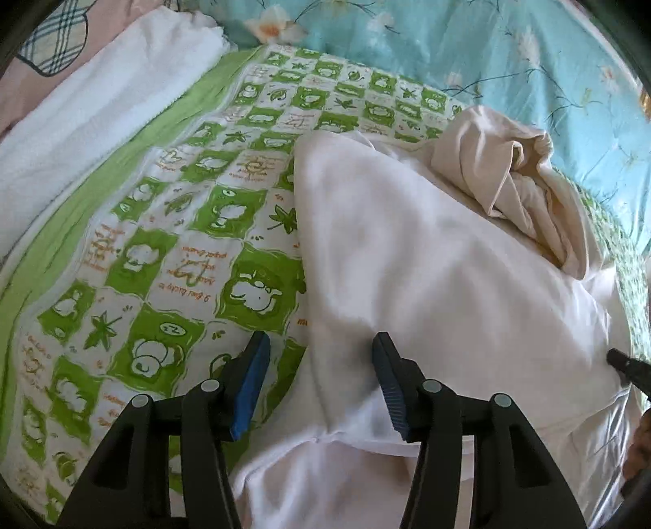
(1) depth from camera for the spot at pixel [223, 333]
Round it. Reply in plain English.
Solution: About 12 centimetres.
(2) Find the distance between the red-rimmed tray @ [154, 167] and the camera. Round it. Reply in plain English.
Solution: I can't answer that: there isn't a red-rimmed tray in the photo.
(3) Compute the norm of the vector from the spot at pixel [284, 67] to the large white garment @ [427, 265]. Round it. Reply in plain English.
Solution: They're about 33 centimetres apart.
